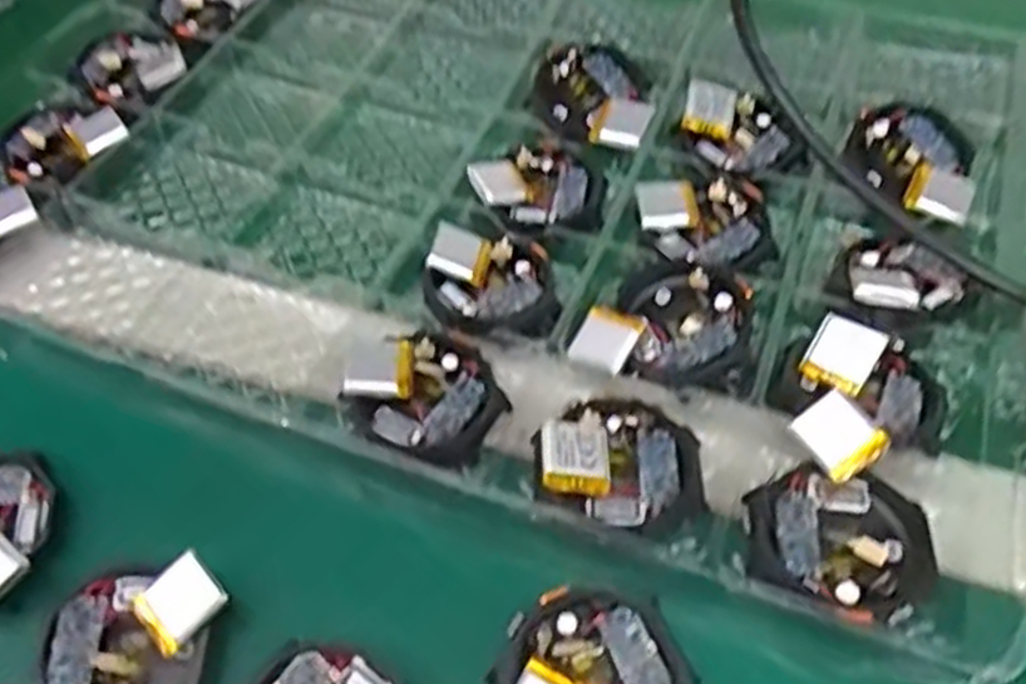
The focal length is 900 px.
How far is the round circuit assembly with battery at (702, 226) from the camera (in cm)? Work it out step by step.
Opposite edges: (638, 220), (768, 220)
Physical size ≈ 5.1 cm
Size in pixels = 768 - 638 = 130 px
Depth = focal length * physical size / size in pixels = 900 * 5.1 / 130 = 35.3 cm
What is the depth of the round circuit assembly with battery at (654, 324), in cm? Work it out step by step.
Opposite edges: (567, 346), (748, 345)
Physical size ≈ 6.5 cm
Size in pixels = sqrt((748 - 567)^2 + (346 - 345)^2) = 181 px
Depth = focal length * physical size / size in pixels = 900 * 6.5 / 181 = 32.3 cm
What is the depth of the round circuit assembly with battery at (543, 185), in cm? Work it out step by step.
Opposite edges: (467, 180), (605, 180)
Physical size ≈ 5.7 cm
Size in pixels = 605 - 467 = 138 px
Depth = focal length * physical size / size in pixels = 900 * 5.7 / 138 = 37.2 cm
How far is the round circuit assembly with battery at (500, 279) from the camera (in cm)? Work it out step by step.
Opposite edges: (422, 280), (553, 280)
Physical size ≈ 4.9 cm
Size in pixels = 553 - 422 = 131 px
Depth = focal length * physical size / size in pixels = 900 * 4.9 / 131 = 33.7 cm
